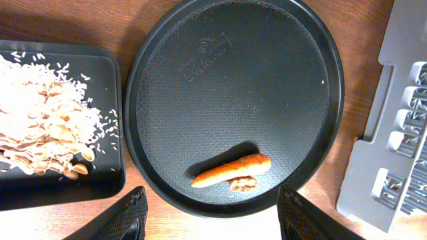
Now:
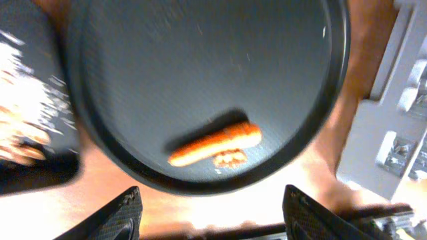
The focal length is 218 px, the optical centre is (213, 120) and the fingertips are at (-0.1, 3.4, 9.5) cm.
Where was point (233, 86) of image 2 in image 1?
[249, 123]
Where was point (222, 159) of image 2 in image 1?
[236, 184]
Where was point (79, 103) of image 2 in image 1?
[127, 128]
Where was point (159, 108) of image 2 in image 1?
[189, 139]
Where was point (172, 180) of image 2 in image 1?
[191, 201]
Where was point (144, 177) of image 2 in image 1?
[167, 196]
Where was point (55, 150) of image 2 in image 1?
[96, 166]
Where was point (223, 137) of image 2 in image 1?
[238, 165]
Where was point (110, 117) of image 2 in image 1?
[149, 143]
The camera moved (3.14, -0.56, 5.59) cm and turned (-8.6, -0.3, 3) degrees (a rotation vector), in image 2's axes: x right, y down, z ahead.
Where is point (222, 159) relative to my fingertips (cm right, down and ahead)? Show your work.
Same point in image 1: (236, 184)
Lens distortion: small
With the camera's turn undone = (236, 184) rotated by (8.6, 0.3, -3) degrees = (239, 148)
Disparity in x = 239 - 222 = 17 px
Pixels from centre = 239 - 213 = 26 px
Depth = (focal length × move right - pixels from centre × move ahead) / disparity = (218 × 3.14 - 26 × 5.59) / 17 = (684.52 - 145.34) / 17 = 539.18 / 17 = 31.7 cm
Right of the camera ≈ 1.2 cm
Down from the camera ≈ 5.8 cm
From the fingertips = (right, down, depth) - fingertips = (1.2, 5.8, 31.7) - (-0.1, 3.4, 9.5) = (1.3, 2.4, 22.2) cm
Would the fingertips close on that exact spot? no
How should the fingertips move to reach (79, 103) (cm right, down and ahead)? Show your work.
Same point in image 1: (127, 128)
Lens distortion: small
With the camera's turn undone = (127, 128) rotated by (8.6, 0.3, -3) degrees = (128, 100)
Disparity in x = 128 - 79 = 49 px
Pixels from centre = 128 - 213 = -85 px
Depth = (focal length × move right - pixels from centre × move ahead) / disparity = (218 × 3.14 - (-85) × 5.59) / 49 = (684.52 - (-475.15)) / 49 = 1159.67 / 49 = 23.7 cm
Right of the camera ≈ -14.9 cm
Down from the camera ≈ -1.9 cm
From the fingertips = (right, down, depth) - fingertips = (-14.9, -1.9, 23.7) - (-0.1, 3.4, 9.5) = (-14.8, -5.3, 14.2) cm
Would the fingertips close on that exact spot? no
